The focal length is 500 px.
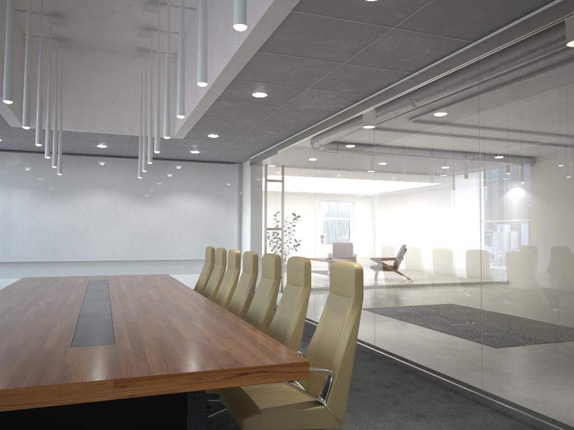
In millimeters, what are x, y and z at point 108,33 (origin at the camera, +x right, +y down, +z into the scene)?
(-3017, -3065, 8401)

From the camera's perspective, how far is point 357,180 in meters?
7.15

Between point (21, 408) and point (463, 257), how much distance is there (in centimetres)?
409

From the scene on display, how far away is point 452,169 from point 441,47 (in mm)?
1243

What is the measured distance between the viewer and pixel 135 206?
12.1 metres

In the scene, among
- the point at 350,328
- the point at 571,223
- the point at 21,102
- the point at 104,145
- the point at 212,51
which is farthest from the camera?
the point at 104,145

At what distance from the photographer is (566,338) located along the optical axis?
12.8 feet

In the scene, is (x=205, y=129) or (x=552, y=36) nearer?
(x=552, y=36)

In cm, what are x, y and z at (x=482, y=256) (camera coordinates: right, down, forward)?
(188, 40, 477)

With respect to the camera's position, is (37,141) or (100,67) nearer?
(37,141)

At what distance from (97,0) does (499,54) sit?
18.4 feet

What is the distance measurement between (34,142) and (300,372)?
9.54 m

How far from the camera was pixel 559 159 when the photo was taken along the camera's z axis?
13.1 ft

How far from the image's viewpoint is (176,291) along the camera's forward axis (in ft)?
20.1

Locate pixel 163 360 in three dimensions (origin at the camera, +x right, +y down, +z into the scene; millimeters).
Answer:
(-691, 820, 2791)

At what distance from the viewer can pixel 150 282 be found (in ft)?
24.0

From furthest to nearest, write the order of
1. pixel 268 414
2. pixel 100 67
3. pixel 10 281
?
pixel 10 281 → pixel 100 67 → pixel 268 414

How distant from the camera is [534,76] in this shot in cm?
423

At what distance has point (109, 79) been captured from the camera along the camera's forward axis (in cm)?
918

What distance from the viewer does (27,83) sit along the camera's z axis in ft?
15.8

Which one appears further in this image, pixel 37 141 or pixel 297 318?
pixel 37 141

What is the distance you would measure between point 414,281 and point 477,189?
1.44 meters

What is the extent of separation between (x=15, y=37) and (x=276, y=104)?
4.34 meters
